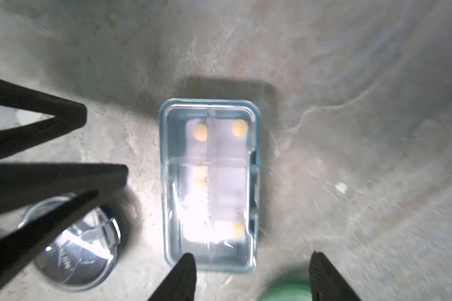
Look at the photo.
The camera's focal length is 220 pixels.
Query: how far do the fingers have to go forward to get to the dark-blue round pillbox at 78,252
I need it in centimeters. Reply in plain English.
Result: Along the tool axis, the dark-blue round pillbox at 78,252 sits beyond the tool tip by 4.9cm.
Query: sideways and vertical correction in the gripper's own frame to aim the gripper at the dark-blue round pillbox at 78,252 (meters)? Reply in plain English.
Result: The sideways and vertical offset from the gripper's axis to the dark-blue round pillbox at 78,252 is 0.131m left and 0.057m down.
